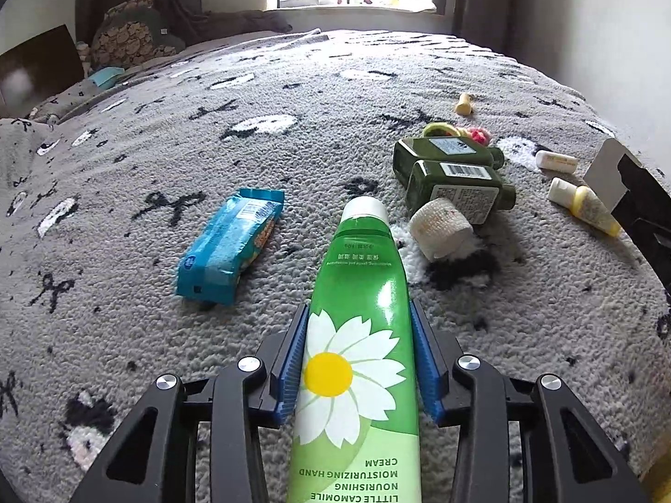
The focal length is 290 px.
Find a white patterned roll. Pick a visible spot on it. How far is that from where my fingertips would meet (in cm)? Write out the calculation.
Where the fingertips would meet: at (359, 312), depth ≈ 13.1 cm
White patterned roll: at (437, 225), depth ≈ 15.7 cm
Forward = object depth − fingertip depth = 15.7 − 13.1 = 2.6 cm
Right of the fingertips ≈ 4.4 cm
Down from the fingertips ≈ -4.2 cm
Distance = √(forward² + right² + down²) = √(2.6² + 4.4² + (-4.2)²) = 6.6 cm
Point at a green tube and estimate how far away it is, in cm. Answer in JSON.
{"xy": [355, 473], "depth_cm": 6.4}
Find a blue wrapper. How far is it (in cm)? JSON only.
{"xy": [209, 271], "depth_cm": 14.6}
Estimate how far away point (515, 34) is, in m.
1.210
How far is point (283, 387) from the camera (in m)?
0.075
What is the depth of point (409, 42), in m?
0.822
